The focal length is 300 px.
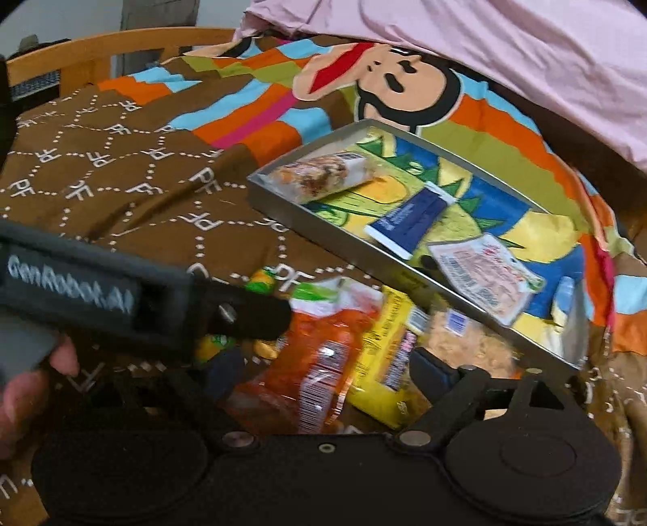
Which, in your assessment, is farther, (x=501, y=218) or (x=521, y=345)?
(x=501, y=218)

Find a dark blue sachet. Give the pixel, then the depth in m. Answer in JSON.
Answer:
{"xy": [409, 219], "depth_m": 0.275}

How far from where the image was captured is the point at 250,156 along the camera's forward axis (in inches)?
12.43

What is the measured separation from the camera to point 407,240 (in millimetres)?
254

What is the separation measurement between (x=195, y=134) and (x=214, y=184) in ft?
0.37

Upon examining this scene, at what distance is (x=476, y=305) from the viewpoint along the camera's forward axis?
20.7 cm

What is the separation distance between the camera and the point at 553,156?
40.2cm

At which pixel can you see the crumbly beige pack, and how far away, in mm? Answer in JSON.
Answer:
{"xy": [465, 344], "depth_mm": 185}

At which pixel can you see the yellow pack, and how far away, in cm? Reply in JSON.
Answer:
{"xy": [388, 352], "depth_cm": 18.2}

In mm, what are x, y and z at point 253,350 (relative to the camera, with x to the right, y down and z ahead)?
(-46, 44, 181)

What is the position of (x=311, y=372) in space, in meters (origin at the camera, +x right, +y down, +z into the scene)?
(-0.008, 0.049, 0.155)

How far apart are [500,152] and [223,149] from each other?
15.80 inches

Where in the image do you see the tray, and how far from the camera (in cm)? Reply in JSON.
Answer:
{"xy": [324, 235], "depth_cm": 26.0}

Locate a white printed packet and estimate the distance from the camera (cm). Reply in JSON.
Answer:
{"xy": [485, 275], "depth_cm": 25.3}

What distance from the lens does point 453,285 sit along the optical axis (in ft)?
0.72

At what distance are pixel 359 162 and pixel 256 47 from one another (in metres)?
0.59

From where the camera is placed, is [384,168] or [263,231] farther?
[384,168]

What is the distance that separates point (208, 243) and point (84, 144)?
9.41 inches

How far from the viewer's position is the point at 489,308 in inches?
8.17

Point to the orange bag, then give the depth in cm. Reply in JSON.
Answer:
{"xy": [320, 356], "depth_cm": 16.0}

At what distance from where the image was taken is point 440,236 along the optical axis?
0.30m

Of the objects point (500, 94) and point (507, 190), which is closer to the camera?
point (507, 190)

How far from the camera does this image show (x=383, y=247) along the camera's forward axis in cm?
24.6
